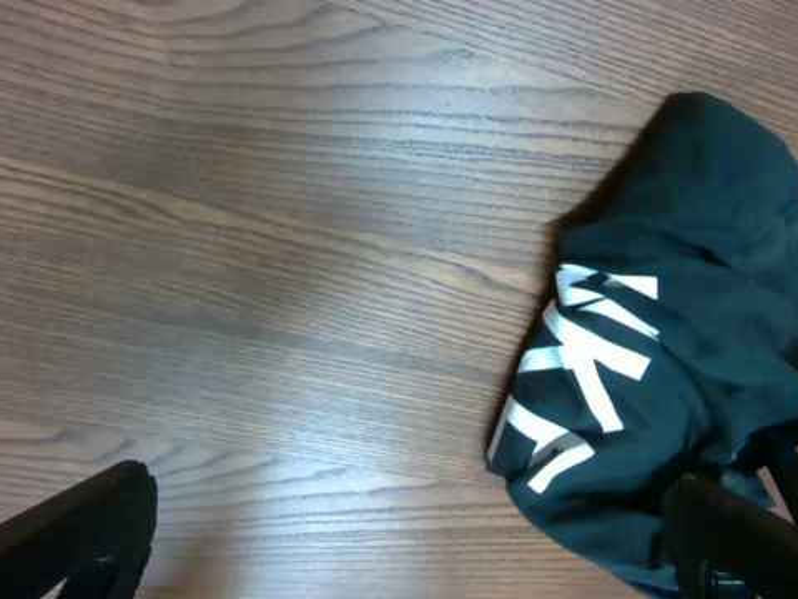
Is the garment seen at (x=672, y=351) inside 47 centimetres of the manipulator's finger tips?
yes

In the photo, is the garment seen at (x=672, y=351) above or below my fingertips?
above

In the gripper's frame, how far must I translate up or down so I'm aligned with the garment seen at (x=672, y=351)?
down: 11.4 centimetres

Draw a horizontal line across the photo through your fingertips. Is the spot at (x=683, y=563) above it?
no

